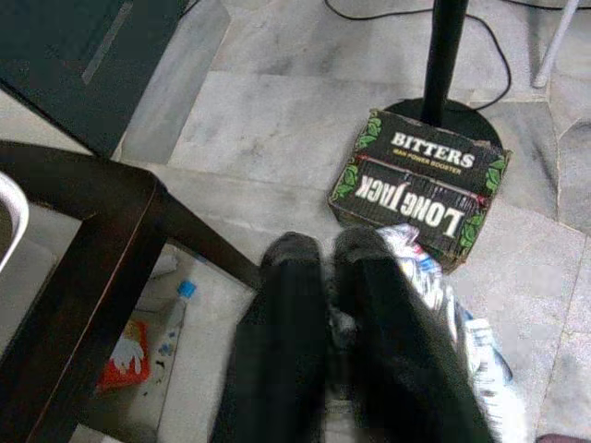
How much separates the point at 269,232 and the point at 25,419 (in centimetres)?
50.8

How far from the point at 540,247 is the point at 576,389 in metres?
0.220

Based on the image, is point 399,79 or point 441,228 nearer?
point 441,228

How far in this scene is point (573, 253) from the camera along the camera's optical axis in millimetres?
626

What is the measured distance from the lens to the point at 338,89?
2.747 feet

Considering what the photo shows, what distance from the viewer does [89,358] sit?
1.046 feet

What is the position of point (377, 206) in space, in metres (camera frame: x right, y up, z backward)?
(0.125, 0.018, -0.583)

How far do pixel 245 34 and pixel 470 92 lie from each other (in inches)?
21.97

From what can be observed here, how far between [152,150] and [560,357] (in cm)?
88.3

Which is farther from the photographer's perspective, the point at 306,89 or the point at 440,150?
the point at 306,89

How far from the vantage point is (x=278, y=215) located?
0.762 meters

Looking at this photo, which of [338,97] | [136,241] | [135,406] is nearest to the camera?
[136,241]

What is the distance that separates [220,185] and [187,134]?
0.542ft

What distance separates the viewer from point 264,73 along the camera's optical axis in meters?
0.890

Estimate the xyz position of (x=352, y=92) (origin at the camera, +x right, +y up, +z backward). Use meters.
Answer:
(0.123, 0.277, -0.829)

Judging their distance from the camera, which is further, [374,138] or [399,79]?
[399,79]

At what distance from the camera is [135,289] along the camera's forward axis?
35.3 cm

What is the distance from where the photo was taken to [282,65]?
889 mm

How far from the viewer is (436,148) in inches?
22.90

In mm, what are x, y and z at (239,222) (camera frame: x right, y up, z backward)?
(-118, -11, -771)

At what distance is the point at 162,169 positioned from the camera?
0.851 metres

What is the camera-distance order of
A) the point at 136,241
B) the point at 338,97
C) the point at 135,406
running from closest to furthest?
the point at 136,241
the point at 135,406
the point at 338,97

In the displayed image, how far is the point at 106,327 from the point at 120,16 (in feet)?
2.528
